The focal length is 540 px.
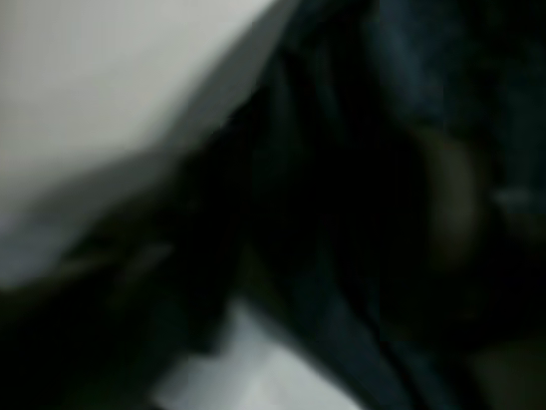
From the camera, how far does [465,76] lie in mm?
126

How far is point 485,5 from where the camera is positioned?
122 mm

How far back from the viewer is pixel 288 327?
5.20 inches

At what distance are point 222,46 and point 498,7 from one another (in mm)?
66

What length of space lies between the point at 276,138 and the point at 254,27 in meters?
0.024

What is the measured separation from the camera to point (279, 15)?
116 mm

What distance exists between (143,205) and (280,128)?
0.110 ft

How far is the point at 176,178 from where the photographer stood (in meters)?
0.117

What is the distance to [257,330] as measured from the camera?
0.425ft

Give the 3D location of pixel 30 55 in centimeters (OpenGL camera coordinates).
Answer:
(-4.5, 2.8, -10.6)

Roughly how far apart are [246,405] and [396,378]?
0.039 meters

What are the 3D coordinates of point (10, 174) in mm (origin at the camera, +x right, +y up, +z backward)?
(-50, 6, -110)

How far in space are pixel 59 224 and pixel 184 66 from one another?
4.1 centimetres

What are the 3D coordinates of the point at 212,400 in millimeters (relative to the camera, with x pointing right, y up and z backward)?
(-14, -48, -135)

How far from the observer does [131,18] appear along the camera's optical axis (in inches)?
4.29

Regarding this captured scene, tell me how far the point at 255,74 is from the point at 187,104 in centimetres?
1.6

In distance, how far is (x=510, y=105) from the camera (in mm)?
131

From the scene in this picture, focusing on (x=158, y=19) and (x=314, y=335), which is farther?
(x=314, y=335)

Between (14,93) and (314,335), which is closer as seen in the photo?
(14,93)

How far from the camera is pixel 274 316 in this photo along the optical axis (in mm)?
129
